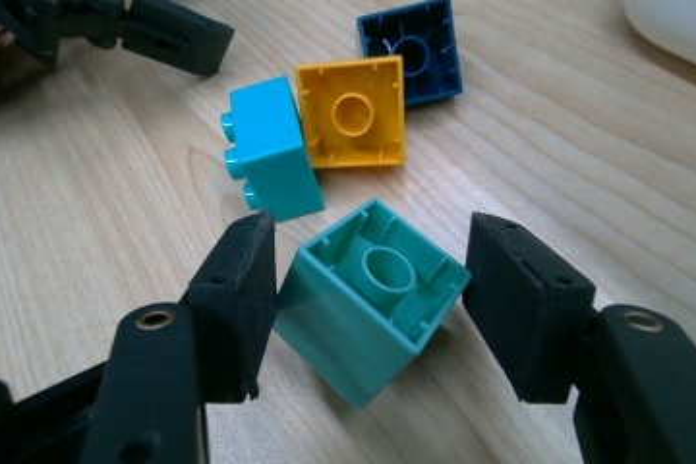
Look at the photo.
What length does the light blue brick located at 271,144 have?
44 millimeters.
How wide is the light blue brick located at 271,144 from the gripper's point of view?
23 millimeters.
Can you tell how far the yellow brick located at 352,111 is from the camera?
132 millimeters.
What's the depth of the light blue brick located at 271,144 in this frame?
117 millimeters.
